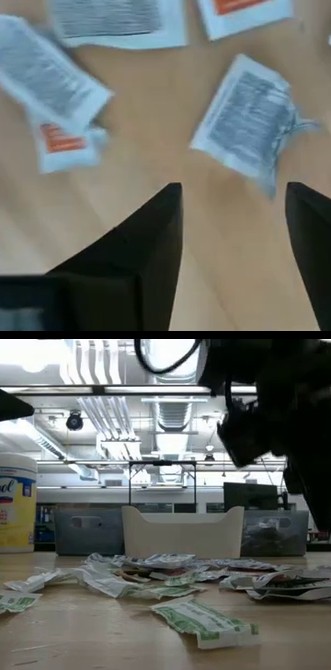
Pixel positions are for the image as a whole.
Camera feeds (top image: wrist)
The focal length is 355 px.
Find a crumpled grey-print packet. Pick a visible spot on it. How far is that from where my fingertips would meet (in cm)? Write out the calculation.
Where the fingertips would meet: at (242, 202), depth ≈ 10.9 cm
Crumpled grey-print packet: at (248, 121), depth ≈ 14.8 cm
Forward = object depth - fingertip depth = 14.8 - 10.9 = 3.9 cm
Right of the fingertips ≈ 0.6 cm
Down from the fingertips ≈ -2.7 cm
Distance = sqrt(forward^2 + right^2 + down^2) = sqrt(3.9^2 + 0.6^2 + (-2.7)^2) = 4.8 cm
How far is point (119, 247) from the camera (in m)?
0.065
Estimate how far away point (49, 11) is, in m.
0.147
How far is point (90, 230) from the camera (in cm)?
21.0
